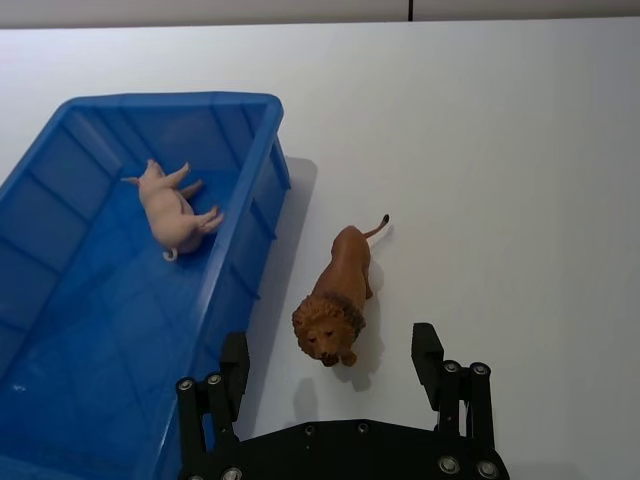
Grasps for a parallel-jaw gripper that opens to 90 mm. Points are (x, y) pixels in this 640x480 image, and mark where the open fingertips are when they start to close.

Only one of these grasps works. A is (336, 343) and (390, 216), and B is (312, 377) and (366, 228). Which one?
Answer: B

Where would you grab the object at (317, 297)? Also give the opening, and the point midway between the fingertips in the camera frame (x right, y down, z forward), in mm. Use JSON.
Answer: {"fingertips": [[296, 286], [387, 306]], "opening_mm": 51, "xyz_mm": [12, 30, 212]}

